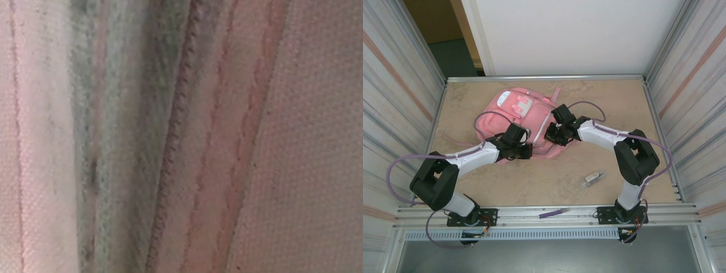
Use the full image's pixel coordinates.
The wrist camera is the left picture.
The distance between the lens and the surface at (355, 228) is 3.4 inches.
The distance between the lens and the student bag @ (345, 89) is 3.1 inches.
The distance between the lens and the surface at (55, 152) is 3.8 inches.
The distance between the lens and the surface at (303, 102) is 3.2 inches.
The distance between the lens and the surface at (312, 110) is 3.3 inches.
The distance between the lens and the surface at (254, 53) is 3.1 inches.
